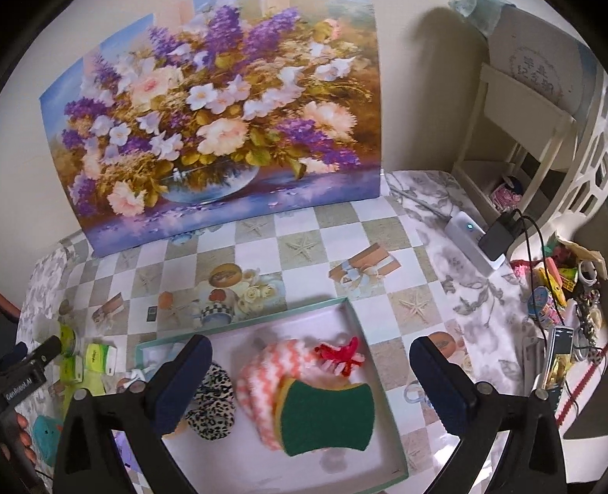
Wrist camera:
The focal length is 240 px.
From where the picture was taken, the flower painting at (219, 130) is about 30.0 cm away.
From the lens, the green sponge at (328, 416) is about 17.6 cm away.
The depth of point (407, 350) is 25.4 cm.
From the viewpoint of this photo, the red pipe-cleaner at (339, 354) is 23.2 cm away.
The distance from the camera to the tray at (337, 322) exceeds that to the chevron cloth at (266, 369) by 8.0 cm.
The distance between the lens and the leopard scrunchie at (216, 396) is 20.3 cm.
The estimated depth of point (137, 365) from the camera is 22.6 cm.
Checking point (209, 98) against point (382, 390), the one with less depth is point (382, 390).
